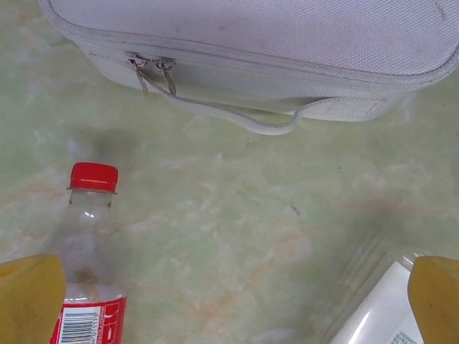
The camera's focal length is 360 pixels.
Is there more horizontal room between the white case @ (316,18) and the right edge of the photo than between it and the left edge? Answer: No
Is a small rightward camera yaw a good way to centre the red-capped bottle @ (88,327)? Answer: No
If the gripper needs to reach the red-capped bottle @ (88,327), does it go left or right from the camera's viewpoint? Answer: Left
